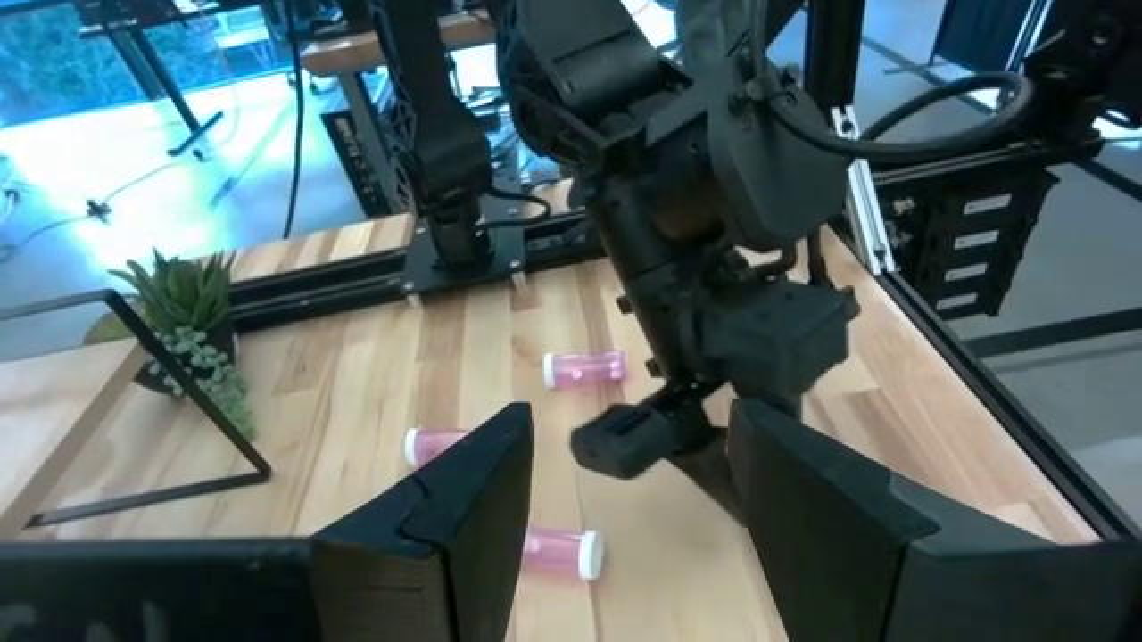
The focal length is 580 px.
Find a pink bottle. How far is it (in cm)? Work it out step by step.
Location: (568, 368)
Endpoints: (543, 371), (625, 368)
Size in pixels = sqrt((625 - 543)^2 + (371 - 368)^2) = 82 px
Real size: about 6.3 cm
Depth = focal length * real size / size in pixels = 580 * 6.3 / 82 = 44.6 cm
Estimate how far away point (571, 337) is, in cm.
50.5
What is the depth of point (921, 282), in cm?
63.8
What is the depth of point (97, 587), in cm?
3.6
